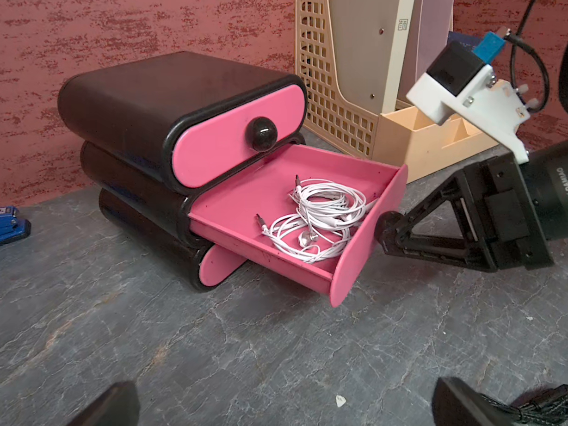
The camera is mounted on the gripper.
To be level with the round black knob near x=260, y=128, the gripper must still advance 24 centimeters.
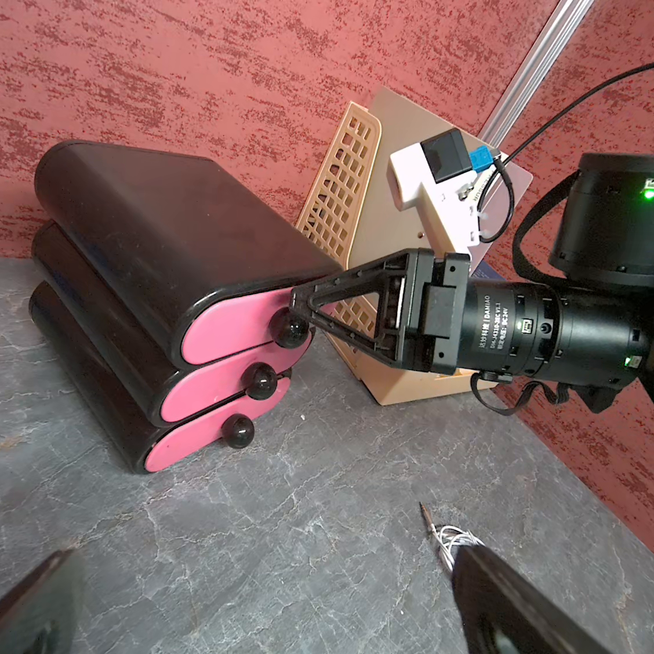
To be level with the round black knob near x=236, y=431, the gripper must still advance 22 centimeters.
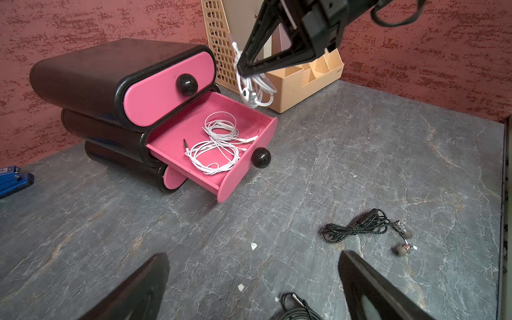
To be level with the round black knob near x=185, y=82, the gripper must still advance 21 centimeters.
